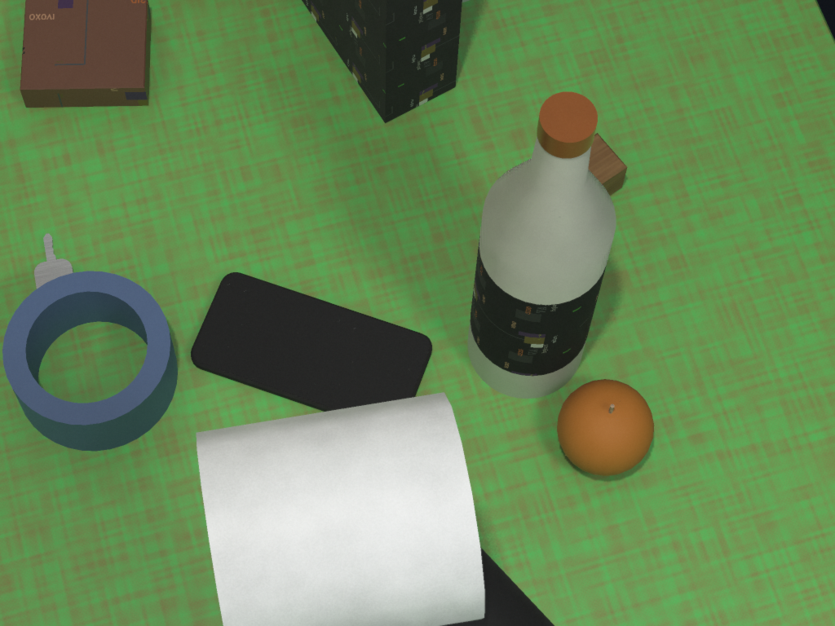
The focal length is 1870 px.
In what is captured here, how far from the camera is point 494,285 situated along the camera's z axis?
3.565 ft

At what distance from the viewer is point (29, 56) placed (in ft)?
4.205

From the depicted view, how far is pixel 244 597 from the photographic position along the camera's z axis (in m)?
0.804

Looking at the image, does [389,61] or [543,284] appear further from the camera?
[389,61]

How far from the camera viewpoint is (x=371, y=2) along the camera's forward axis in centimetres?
118.5

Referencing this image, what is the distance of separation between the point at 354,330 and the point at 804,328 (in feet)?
0.979

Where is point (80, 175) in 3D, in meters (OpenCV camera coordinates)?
(-0.230, -0.094, 1.275)

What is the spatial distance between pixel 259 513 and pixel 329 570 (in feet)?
0.126

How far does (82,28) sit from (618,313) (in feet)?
1.371

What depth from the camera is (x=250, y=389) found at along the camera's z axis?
1.214m

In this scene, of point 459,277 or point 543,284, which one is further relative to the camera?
point 459,277

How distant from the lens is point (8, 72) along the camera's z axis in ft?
4.285

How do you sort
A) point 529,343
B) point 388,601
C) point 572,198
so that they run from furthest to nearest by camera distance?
1. point 529,343
2. point 572,198
3. point 388,601

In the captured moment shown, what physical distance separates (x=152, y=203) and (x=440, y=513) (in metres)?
0.521

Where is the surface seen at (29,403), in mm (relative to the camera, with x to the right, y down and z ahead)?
(-240, 56, 1156)

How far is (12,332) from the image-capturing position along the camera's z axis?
1.175 m

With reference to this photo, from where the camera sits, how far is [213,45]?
1.319 m
